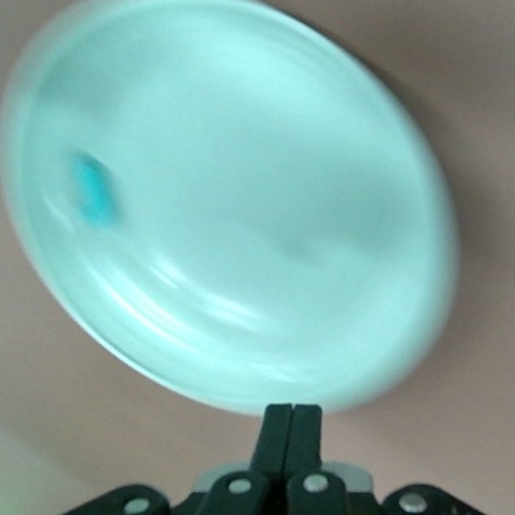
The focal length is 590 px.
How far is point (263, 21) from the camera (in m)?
0.211
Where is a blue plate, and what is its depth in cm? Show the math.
Location: (228, 201)
Endpoints: (15, 68), (437, 332)
Apparent span = √((437 - 15)² + (332 - 68)²) = 498 px
Physical span ≈ 23.3 cm
Distance = focal length · physical span / apparent span = 590 · 23.3 / 498 = 27.6 cm
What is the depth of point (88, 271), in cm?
29.9
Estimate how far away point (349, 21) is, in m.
0.224
